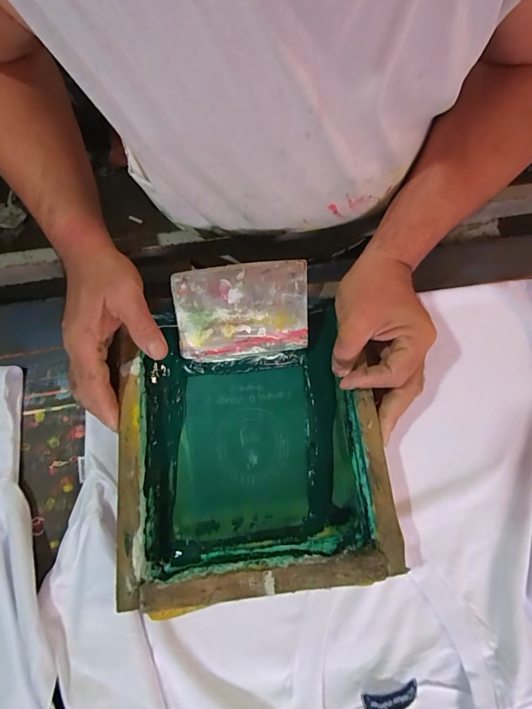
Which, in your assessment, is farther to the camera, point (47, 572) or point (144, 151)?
point (47, 572)

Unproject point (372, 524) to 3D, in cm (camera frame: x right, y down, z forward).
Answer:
(9.4, 14.6, 35.4)

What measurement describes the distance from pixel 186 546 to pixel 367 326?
0.26 meters

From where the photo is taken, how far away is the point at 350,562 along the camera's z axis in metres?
0.34

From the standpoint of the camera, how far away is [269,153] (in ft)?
0.92

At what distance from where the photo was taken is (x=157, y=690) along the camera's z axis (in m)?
0.35

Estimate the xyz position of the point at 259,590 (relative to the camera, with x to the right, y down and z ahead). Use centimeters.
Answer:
(-0.6, 18.5, 32.6)

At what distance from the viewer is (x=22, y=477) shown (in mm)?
381

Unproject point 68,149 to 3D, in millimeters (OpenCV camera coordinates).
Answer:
(-191, -200, 340)

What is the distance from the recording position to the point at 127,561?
1.082 ft

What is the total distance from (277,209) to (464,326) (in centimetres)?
24.8

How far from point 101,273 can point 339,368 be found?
0.769 ft

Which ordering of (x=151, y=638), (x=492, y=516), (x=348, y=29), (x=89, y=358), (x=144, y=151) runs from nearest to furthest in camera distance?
(x=348, y=29) < (x=144, y=151) < (x=89, y=358) < (x=151, y=638) < (x=492, y=516)

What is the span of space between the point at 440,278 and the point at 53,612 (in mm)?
516

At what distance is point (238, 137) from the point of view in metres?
0.27

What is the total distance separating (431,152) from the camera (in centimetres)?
33.5

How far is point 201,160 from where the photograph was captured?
0.923 feet

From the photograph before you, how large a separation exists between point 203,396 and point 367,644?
26.7 cm

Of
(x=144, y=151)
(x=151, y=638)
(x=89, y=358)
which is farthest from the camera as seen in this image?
(x=151, y=638)

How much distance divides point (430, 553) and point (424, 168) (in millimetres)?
365

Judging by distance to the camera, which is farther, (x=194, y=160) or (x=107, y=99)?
(x=194, y=160)

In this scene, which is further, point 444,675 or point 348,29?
point 444,675

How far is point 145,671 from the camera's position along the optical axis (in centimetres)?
35.0
